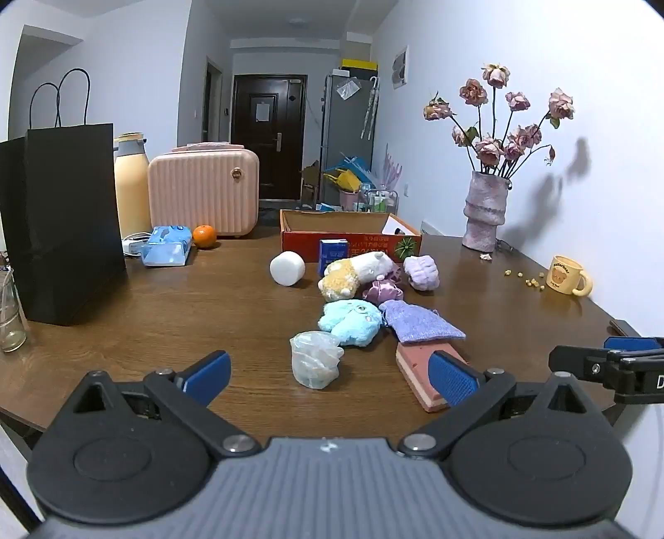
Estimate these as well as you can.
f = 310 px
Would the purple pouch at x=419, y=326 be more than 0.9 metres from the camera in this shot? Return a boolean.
false
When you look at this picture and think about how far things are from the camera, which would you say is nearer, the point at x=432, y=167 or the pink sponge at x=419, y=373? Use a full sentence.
Between the point at x=432, y=167 and the pink sponge at x=419, y=373, the one closer to the camera is the pink sponge at x=419, y=373.
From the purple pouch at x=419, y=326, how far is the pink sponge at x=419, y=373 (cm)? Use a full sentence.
The actual distance between the purple pouch at x=419, y=326 and the pink sponge at x=419, y=373 is close to 8.4 centimetres.
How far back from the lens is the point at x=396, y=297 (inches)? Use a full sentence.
From where the picture was taken, the point at x=396, y=297 is about 20.2 inches away.
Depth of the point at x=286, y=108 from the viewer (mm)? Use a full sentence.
The point at x=286, y=108 is at a depth of 4427 millimetres.
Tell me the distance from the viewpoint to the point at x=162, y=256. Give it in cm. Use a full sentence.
Looking through the camera, the point at x=162, y=256 is about 60.7 centimetres away.
